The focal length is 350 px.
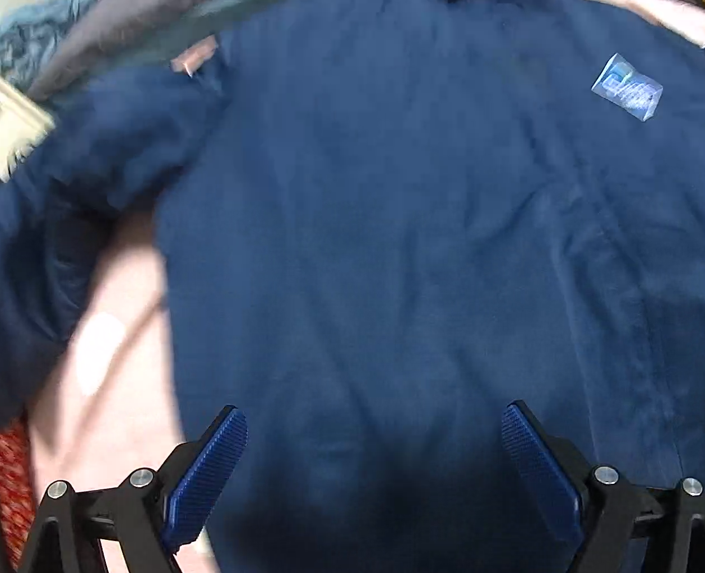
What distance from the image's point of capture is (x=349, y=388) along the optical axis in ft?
0.495

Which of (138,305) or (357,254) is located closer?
(357,254)

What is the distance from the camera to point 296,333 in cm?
16.0

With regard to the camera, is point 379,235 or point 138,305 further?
point 138,305

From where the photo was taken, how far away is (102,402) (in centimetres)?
20.2

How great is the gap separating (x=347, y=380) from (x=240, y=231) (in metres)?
0.096

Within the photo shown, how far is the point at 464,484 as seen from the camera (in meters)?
0.140

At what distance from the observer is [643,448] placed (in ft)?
0.409

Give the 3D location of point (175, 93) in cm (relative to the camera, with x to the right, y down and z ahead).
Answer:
(-11.9, -12.9, 18.1)

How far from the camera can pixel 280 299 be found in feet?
0.543

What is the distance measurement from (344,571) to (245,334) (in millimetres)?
136

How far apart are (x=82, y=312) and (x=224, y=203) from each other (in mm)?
177

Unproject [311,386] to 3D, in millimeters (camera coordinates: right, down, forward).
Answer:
(-19, 45, 153)

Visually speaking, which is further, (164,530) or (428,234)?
(428,234)

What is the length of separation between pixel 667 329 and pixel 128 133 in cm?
35.5

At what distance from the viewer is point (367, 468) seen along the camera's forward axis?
0.144 meters

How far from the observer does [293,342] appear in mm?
159
